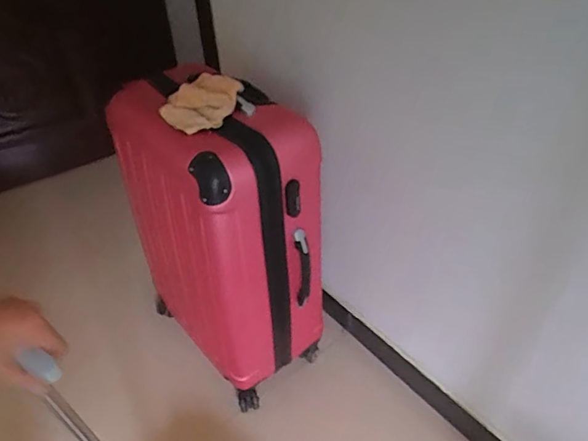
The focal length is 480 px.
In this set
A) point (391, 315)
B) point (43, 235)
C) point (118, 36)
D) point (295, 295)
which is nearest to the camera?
point (295, 295)

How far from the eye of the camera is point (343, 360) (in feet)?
4.33

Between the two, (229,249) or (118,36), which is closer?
(229,249)

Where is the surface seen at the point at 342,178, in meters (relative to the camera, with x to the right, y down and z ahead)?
(0.104, -0.090, 1.029)

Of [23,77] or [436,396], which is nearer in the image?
[436,396]

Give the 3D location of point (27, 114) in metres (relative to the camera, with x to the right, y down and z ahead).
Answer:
(-1.082, -0.429, 1.949)

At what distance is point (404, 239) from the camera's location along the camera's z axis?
1016 mm

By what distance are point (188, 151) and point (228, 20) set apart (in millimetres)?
501

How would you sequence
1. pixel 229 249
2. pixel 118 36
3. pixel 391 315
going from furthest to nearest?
pixel 118 36
pixel 391 315
pixel 229 249

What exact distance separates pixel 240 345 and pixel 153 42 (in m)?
1.17

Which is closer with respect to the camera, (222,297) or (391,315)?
(222,297)

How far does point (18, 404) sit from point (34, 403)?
37 mm

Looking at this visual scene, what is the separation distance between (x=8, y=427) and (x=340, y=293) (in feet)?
2.81

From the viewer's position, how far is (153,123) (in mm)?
921

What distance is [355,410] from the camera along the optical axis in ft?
4.12

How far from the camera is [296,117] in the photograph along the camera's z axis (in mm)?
912

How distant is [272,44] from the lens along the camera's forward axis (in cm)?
102.4

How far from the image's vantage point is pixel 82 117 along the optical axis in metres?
1.98

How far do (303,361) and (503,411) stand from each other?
524mm

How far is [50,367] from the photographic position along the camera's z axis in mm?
440

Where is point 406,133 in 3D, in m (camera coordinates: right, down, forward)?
(0.160, -0.124, 0.683)

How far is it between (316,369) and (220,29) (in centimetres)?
94.0

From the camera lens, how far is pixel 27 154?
2130 millimetres
